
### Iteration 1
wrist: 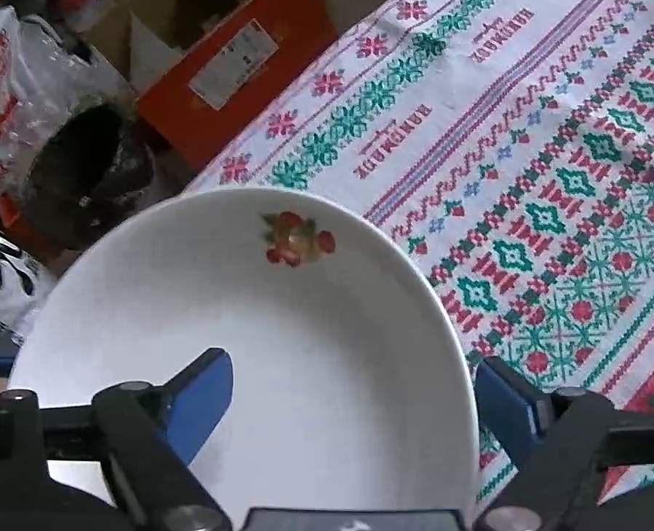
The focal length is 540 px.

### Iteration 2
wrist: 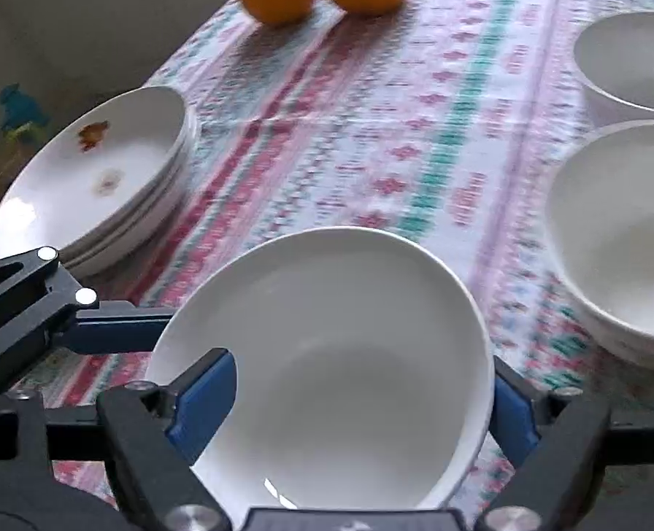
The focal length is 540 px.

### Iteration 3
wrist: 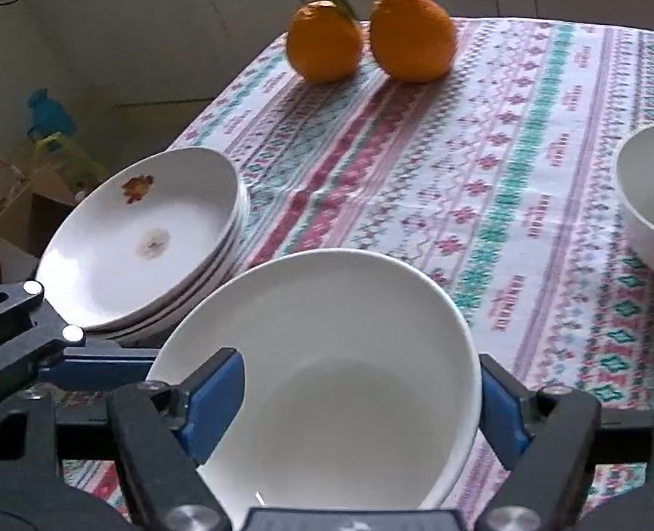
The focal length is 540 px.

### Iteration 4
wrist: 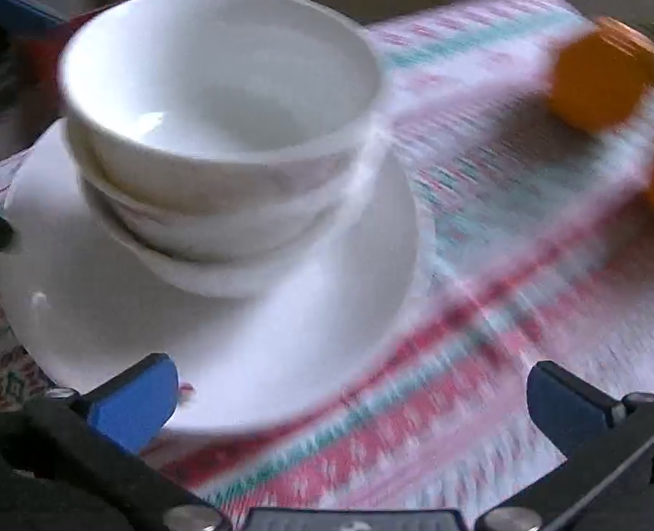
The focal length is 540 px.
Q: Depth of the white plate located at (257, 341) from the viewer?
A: 22.3 cm.
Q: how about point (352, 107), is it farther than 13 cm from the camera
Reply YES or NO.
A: YES.
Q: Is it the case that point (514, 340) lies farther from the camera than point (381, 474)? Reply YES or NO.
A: YES.
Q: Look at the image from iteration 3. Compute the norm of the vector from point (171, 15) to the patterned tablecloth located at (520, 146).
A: 134.2 cm.
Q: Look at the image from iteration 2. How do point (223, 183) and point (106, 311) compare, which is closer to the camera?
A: Point (106, 311).
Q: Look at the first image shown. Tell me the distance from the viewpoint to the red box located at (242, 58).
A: 70.9 cm.
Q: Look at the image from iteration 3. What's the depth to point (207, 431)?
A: 10.9 cm.
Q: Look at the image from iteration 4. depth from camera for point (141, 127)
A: 19.1 cm.
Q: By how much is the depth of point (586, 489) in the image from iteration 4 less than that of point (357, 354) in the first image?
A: 10.8 cm.
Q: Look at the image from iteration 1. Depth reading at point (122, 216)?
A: 78.1 cm.
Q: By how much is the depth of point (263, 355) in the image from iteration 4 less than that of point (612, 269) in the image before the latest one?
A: 6.6 cm.
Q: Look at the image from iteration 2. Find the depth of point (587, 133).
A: 28.2 cm.
